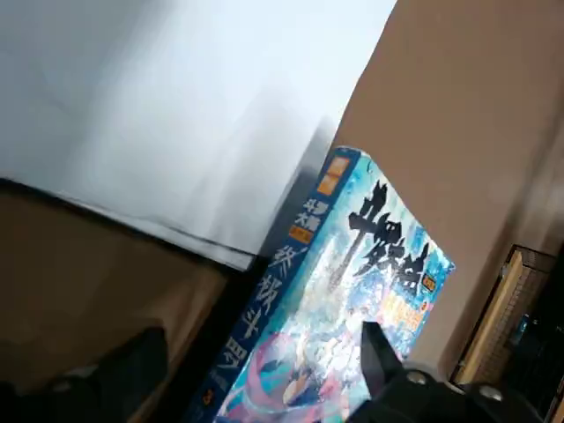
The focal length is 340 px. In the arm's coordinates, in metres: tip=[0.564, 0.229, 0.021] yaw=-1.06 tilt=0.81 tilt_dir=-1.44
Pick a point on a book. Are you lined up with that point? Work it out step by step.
Book: at (327, 300)
Going straight down, the gripper lands at: (265, 327)
Gap right in the picture ~ 0.024 m
Gap up in the picture ~ 0.012 m
Picture right, in the arm's axes = (cos(yaw), sin(yaw)) = (cos(-1.06), sin(-1.06)) = (0.489, -0.872)
Picture up, in the arm's axes = (-sin(yaw), cos(yaw)) = (0.872, 0.489)
Move = gap right * picture right + gap up * picture up = 0.024 * (0.489, -0.872) + 0.012 * (0.872, 0.489) = (0.022, -0.015) m
New position = tip + move = (0.564, 0.229) + (0.022, -0.015) = (0.586, 0.214) m
Length of the move = sqrt(0.022**2 + (-0.015)**2) = 0.027 m
Lined up (within 0.02 m)? 0.027 >= 0.02, so no
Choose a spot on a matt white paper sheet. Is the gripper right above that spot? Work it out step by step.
Matt white paper sheet: at (177, 105)
Going straight down, the gripper lands at: (265, 327)
Gap right in the picture ~ -0.022 m
Gap up in the picture ~ 0.098 m
Picture right, in the arm's axes = (cos(yaw), sin(yaw)) = (cos(-1.06), sin(-1.06)) = (0.489, -0.872)
Picture up, in the arm's axes = (-sin(yaw), cos(yaw)) = (0.872, 0.489)
Move = gap right * picture right + gap up * picture up = -0.022 * (0.489, -0.872) + 0.098 * (0.872, 0.489) = (0.075, 0.067) m
New position = tip + move = (0.564, 0.229) + (0.075, 0.067) = (0.639, 0.296) m
Length of the move = sqrt(0.075**2 + 0.067**2) = 0.101 m
Lined up (within 0.02 m)? 0.101 >= 0.02, so no
